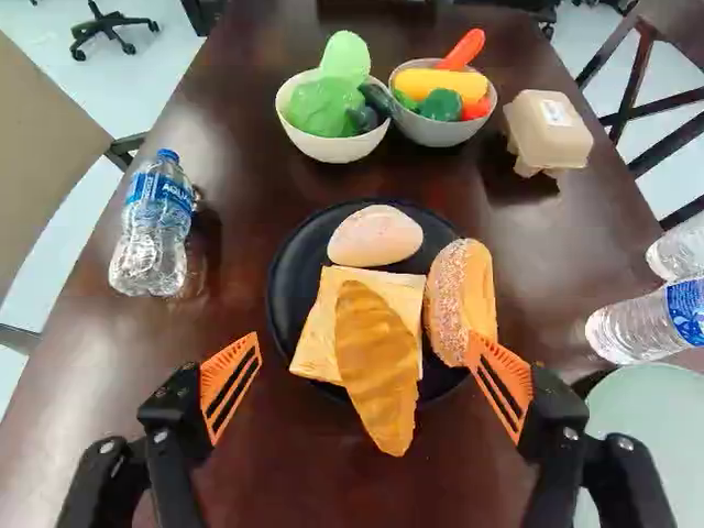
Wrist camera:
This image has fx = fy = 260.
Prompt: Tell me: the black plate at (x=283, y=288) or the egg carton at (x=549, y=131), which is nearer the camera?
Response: The black plate

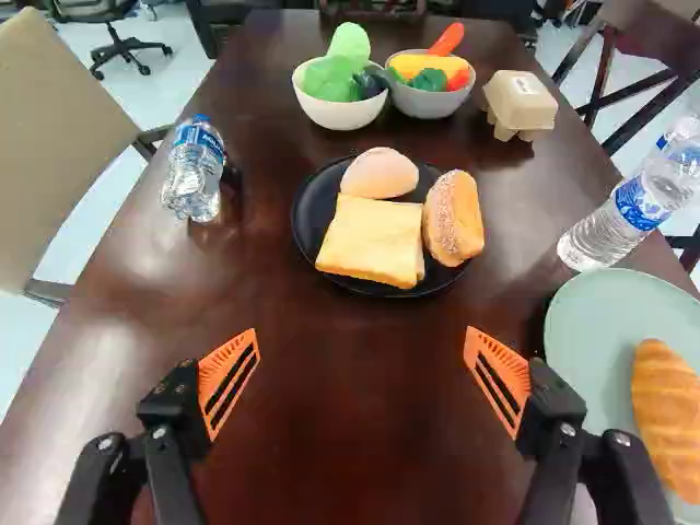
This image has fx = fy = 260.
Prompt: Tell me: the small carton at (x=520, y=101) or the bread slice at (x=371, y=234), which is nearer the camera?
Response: The bread slice

